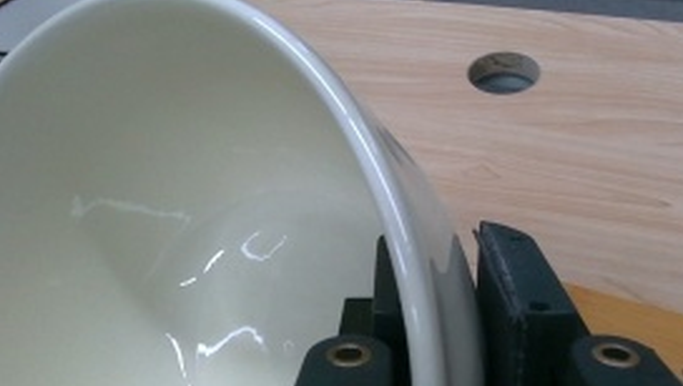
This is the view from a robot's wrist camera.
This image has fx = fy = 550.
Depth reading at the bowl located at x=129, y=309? About 17.3 cm.
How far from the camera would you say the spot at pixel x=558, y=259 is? It's 26.1 cm away.
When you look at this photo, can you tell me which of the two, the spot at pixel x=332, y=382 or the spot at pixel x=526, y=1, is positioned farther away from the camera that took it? The spot at pixel x=526, y=1 is more distant.
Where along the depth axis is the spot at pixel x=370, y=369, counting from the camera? That's 6.5 cm.
